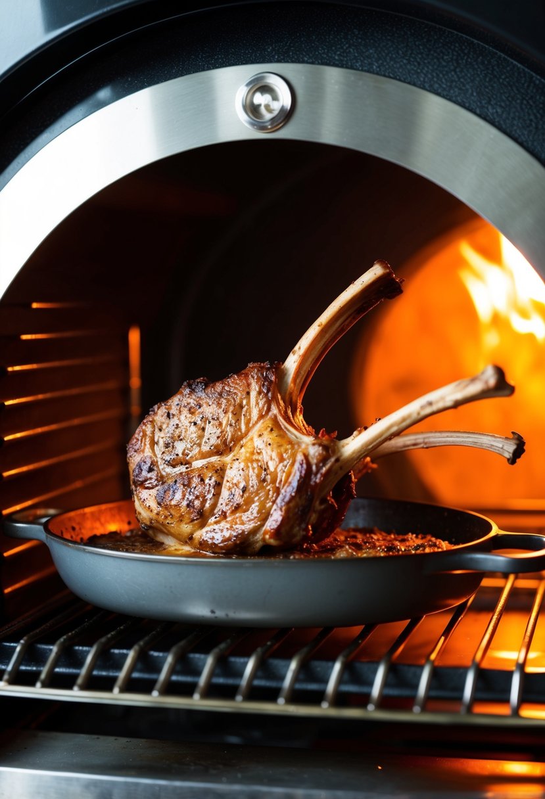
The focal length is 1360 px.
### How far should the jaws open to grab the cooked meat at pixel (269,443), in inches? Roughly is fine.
4 inches

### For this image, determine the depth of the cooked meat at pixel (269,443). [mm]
765 millimetres

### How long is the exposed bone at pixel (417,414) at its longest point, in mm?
115 millimetres

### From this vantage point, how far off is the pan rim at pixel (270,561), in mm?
699 millimetres

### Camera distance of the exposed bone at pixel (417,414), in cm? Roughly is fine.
73 centimetres

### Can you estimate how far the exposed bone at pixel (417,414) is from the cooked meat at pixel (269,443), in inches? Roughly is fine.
3 inches

